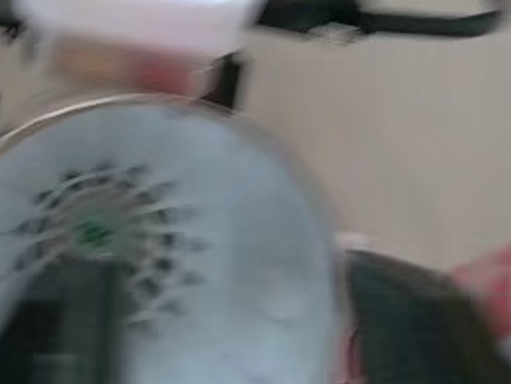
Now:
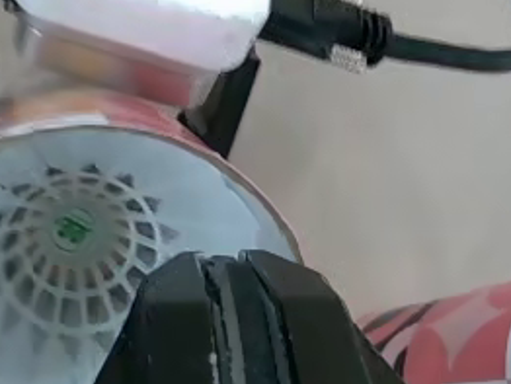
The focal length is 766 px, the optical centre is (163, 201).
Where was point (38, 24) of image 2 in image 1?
[47, 34]
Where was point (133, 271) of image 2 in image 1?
[161, 263]
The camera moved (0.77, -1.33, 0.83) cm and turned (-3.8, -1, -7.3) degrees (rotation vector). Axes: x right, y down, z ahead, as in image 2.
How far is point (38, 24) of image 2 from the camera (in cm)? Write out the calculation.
In image 1: (47, 34)
Lens distortion: small
With the camera's turn undone = (47, 34) rotated by (3.8, 1, 7.3) degrees = (84, -32)
Parallax in y = -32 − 24 = -56 px
Pixels from centre = -32 − 201 = -233 px
Depth = (focal length × move down − pixels from centre × move ahead) / parallax = (766 × (-1.33) − (-233) × 0.83) / (-56) = (-1018.78 − (-193.39)) / (-56) = -825.39 / (-56) = 14.7 cm
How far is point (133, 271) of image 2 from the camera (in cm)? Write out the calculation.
In image 1: (161, 263)
Lens distortion: small
With the camera's turn undone = (161, 263) rotated by (3.8, 1, 7.3) degrees = (170, 212)
Parallax in y = 212 − 271 = -59 px
Pixels from centre = 212 − 201 = 11 px
Depth = (focal length × move down − pixels from centre × move ahead) / parallax = (766 × (-1.33) − 11 × 0.83) / (-59) = (-1018.78 − 9.13) / (-59) = -1027.91 / (-59) = 17.4 cm
